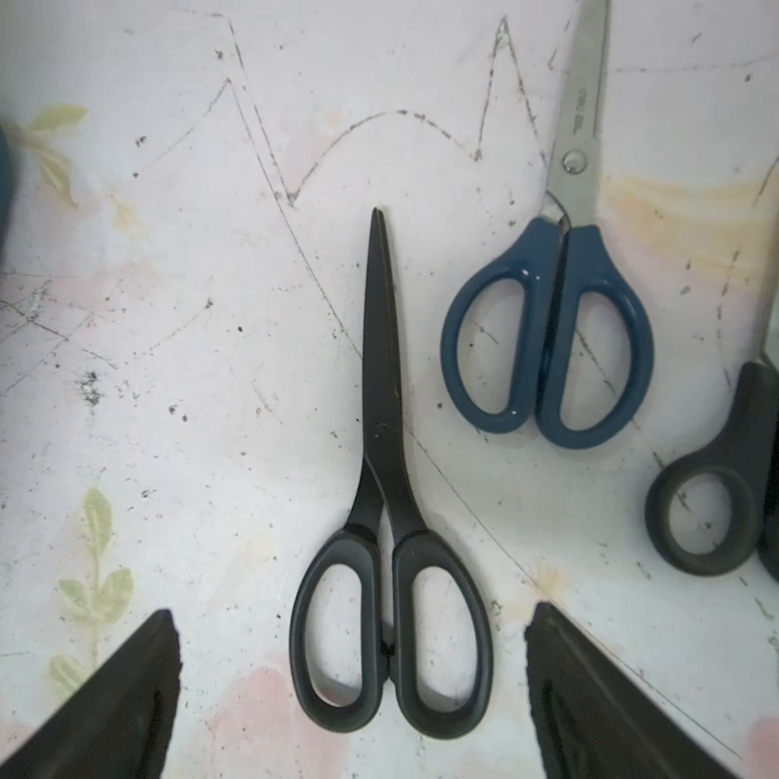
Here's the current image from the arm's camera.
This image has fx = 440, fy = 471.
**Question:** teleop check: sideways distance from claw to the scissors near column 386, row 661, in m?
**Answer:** Something like 0.013 metres to the right.

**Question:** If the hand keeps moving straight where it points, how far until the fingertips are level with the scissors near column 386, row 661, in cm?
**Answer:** I'd say 3.7 centimetres.

